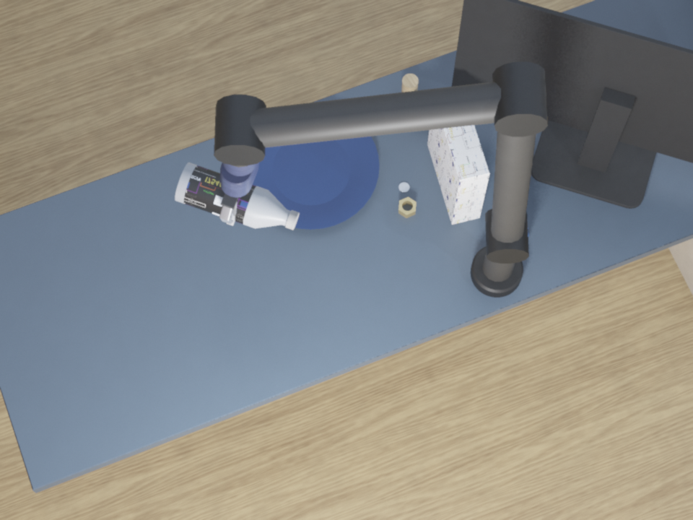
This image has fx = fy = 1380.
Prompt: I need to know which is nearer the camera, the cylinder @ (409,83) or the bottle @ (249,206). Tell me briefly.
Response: Of the cylinder @ (409,83) and the bottle @ (249,206), the lower depth value goes to the bottle.

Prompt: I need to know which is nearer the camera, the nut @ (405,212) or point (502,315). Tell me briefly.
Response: Of the nut @ (405,212) and point (502,315), the lower depth value goes to the nut @ (405,212).

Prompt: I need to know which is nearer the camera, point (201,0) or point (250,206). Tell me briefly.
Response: Of point (201,0) and point (250,206), the lower depth value goes to point (250,206).

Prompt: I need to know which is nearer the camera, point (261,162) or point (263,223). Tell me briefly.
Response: Of point (261,162) and point (263,223), the lower depth value goes to point (263,223).

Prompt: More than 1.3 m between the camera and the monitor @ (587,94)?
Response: yes

